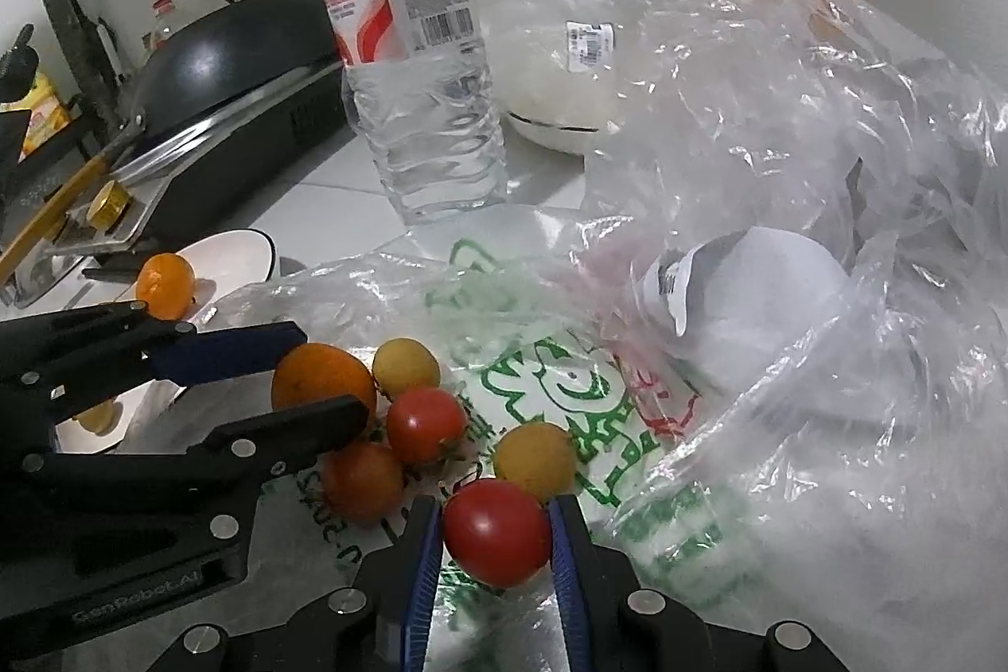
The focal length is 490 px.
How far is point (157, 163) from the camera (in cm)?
32.4
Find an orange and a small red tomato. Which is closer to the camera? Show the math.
Orange: at (317, 371), depth ~ 16.1 cm
Small red tomato: at (498, 536), depth ~ 10.7 cm
Comparison: 10.7 < 16.1
Closer to the camera: small red tomato
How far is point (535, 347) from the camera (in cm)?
19.1
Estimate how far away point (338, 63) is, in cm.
38.6
